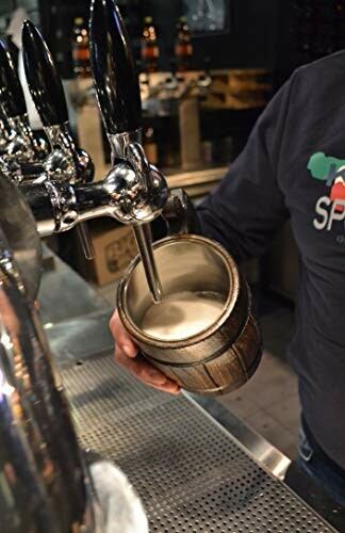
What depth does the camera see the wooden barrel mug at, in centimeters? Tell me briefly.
Roughly 80.5 cm from the viewpoint.
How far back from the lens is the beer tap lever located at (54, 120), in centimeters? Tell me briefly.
Around 79.4 cm.
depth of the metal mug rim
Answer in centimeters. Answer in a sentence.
I'd say 80.0 cm.
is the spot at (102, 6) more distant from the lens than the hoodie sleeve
no
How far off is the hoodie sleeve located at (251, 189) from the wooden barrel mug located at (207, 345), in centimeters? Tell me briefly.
Estimated: 43.6 cm.
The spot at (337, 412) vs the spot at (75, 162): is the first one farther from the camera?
yes
